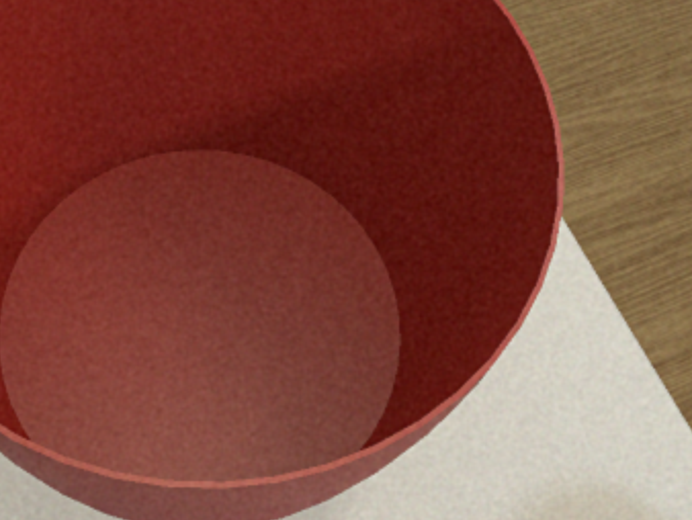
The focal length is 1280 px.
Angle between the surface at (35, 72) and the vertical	10 deg
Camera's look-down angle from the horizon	64 deg
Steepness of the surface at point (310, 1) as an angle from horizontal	82 deg
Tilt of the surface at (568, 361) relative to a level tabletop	0 deg
